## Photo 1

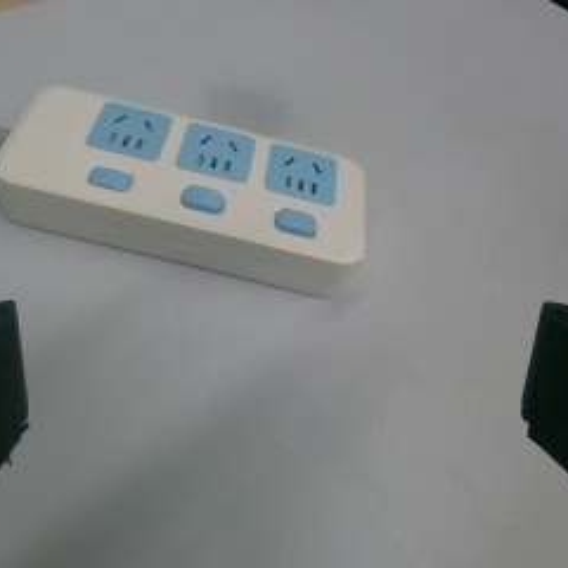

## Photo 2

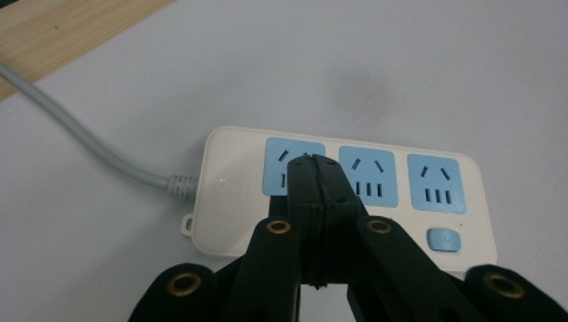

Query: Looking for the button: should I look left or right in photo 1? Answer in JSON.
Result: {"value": "left"}
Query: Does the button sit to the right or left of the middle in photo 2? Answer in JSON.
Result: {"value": "right"}
